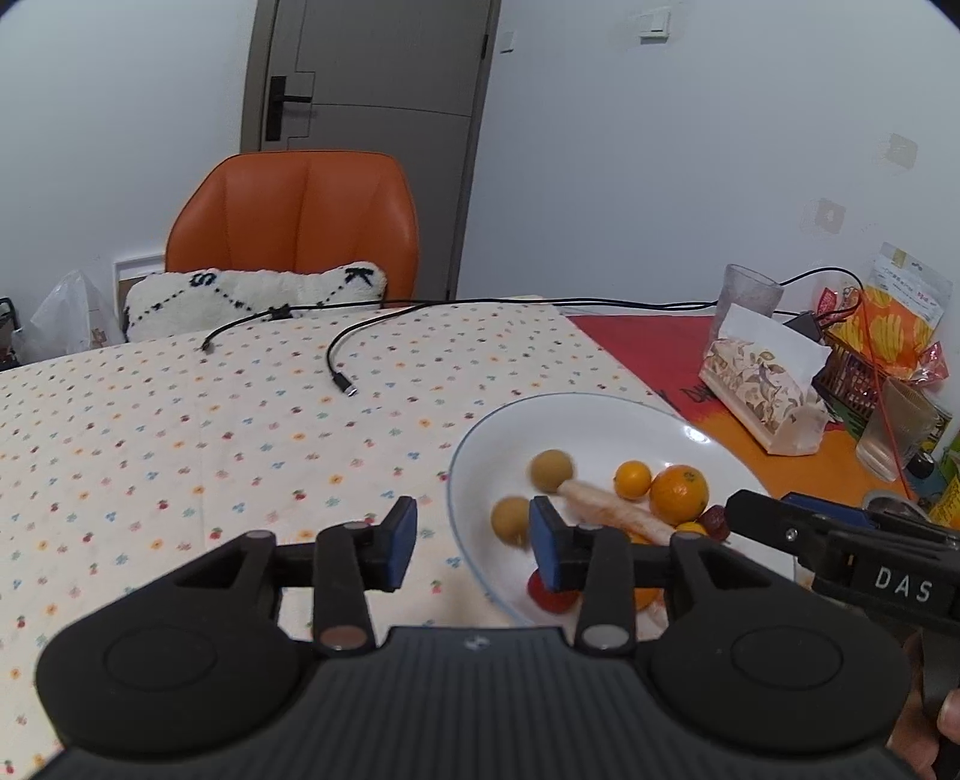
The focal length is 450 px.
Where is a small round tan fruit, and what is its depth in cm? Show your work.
Position in the image: (551, 467)
Edge pixels: (534, 485), (567, 455)
Apparent size = √((567 − 534)² + (485 − 455)²) = 45 px
True size ≈ 2.6 cm
Depth = focal length × true size / apparent size = 450 × 2.6 / 45 = 26.0 cm
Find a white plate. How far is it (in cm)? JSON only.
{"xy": [605, 431], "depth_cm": 30.1}
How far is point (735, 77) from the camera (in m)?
0.611
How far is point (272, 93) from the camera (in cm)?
111.2
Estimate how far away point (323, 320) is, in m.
0.443
